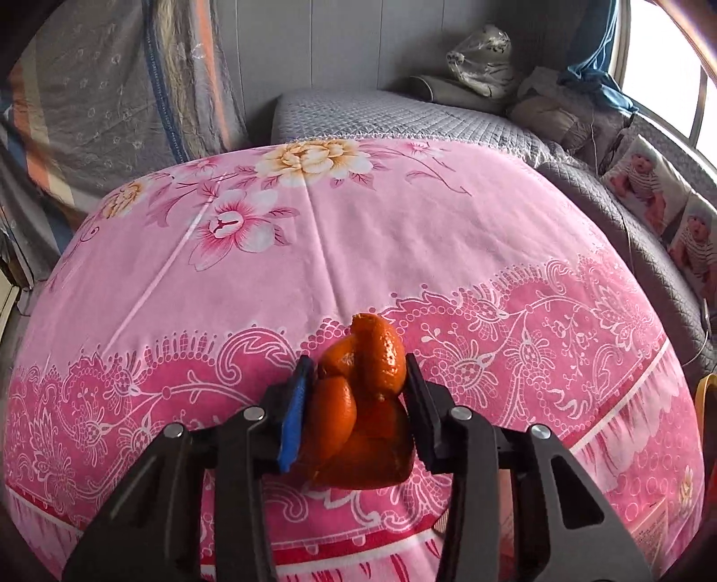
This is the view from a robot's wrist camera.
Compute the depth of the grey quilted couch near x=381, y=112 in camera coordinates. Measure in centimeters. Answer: 91.4 centimeters
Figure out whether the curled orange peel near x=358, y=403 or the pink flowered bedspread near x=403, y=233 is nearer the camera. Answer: the curled orange peel
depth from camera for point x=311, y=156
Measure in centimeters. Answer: 29.0 centimeters
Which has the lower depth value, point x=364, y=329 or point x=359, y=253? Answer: point x=364, y=329
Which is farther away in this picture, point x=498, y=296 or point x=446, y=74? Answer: point x=446, y=74
